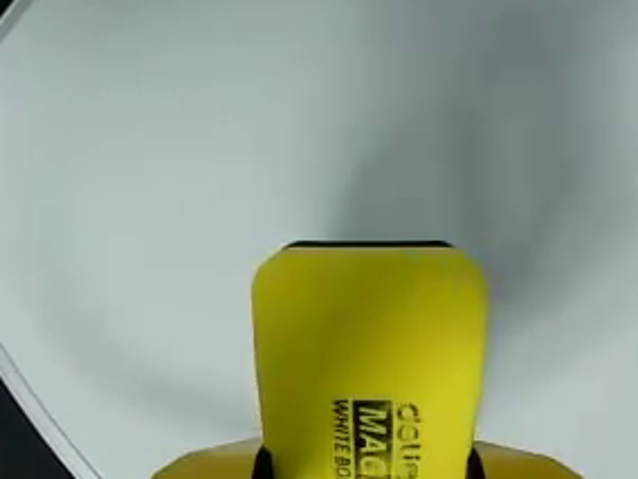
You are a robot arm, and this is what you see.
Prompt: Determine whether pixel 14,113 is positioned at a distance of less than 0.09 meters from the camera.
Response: no

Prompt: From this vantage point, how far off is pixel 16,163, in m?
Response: about 0.204 meters

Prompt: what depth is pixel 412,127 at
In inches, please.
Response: about 6.6 inches

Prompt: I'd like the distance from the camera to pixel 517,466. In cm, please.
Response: about 8.1 centimeters

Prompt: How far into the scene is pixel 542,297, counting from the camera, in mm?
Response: about 162 millimeters

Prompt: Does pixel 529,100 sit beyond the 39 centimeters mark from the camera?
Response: no

